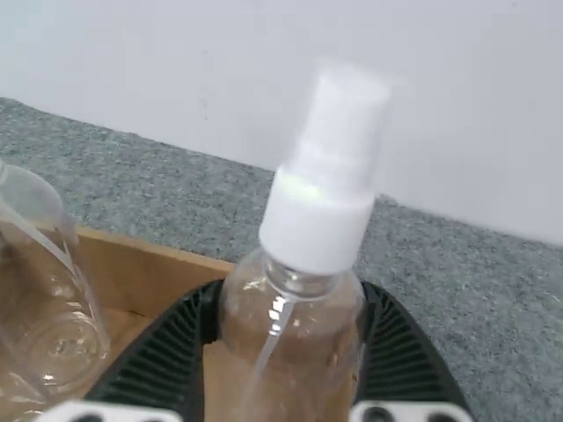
I need to know: is the spot at x=101, y=153 nearer the camera than the spot at x=460, y=79 is?
no

I need to know: is the spot at x=439, y=247 nearer the camera than the spot at x=290, y=24 is?
no

I need to know: is the spot at x=475, y=258 nearer the camera than the spot at x=499, y=381 is?
no

How far back from the lens is the spot at x=444, y=209, in millimetres? Number only.
309

dist the spot at x=101, y=153 to the spot at x=460, y=79, in millimetres? Number only.
256

I want to know how far the spot at x=290, y=24 is from the spot at x=439, y=247. (in millimetres) Number only.
178

Between the spot at x=499, y=381 and the spot at x=475, y=258, what's the distance, in millimetres? Number only.
87

